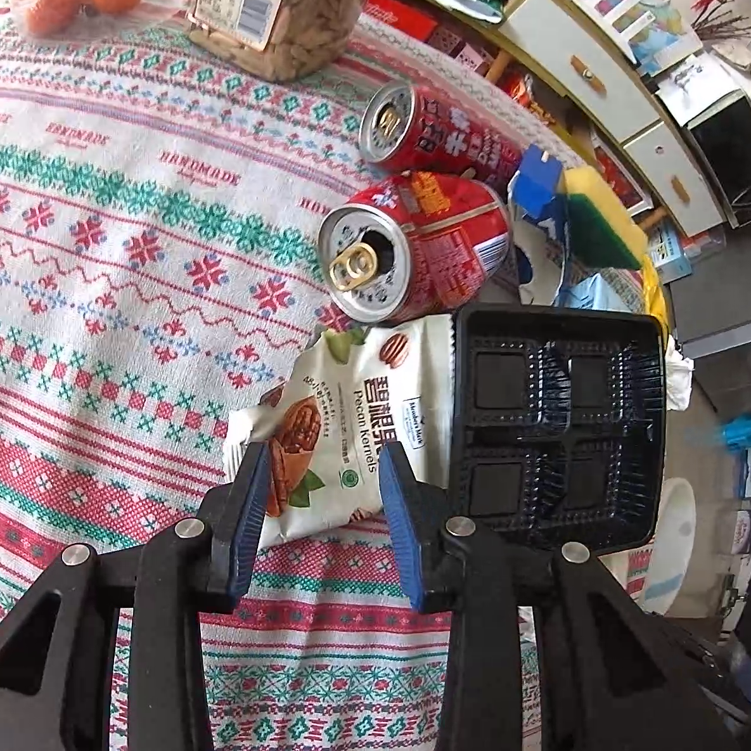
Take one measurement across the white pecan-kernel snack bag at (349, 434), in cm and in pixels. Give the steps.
Physical span ≈ 7.4 cm
Endpoints: (321, 336), (372, 514)
Span in the image = sqrt((372 - 321)^2 + (514 - 336)^2) = 185 px
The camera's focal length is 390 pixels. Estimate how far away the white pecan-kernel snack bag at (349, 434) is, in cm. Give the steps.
Depth = focal length * physical span / span in the image = 390 * 7.4 / 185 = 15.6 cm
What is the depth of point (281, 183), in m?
0.17
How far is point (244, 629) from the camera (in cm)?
12.4
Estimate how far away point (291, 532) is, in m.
0.13
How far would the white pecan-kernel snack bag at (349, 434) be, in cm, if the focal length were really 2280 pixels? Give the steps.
Depth = focal length * physical span / span in the image = 2280 * 7.4 / 185 = 91.2 cm
